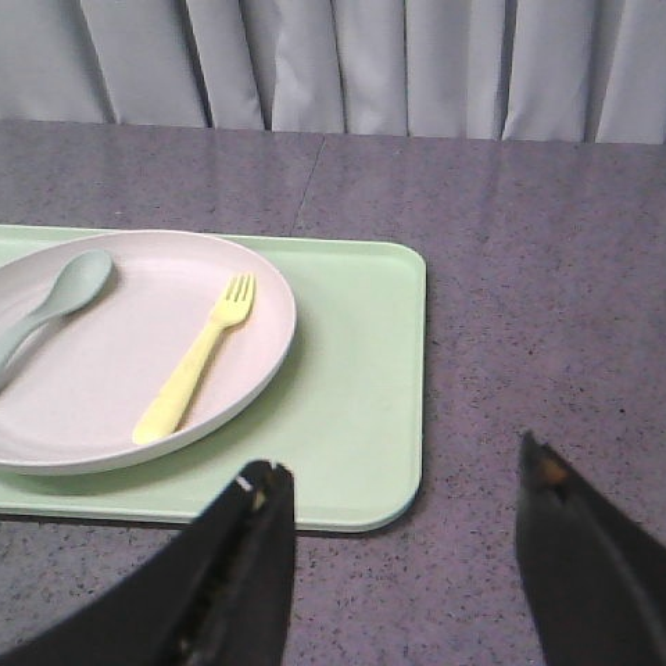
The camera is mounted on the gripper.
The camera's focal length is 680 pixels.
Prompt: To push the grey-green spoon @ (x=85, y=274) away from the yellow fork @ (x=231, y=311), which side of the grey-green spoon @ (x=85, y=274) does my hand go on, right or left, from the camera's view?
Response: Right.

Prompt: From the camera's view, which way should the gripper move to reach the yellow fork @ (x=231, y=311): right or left?
Response: Left.

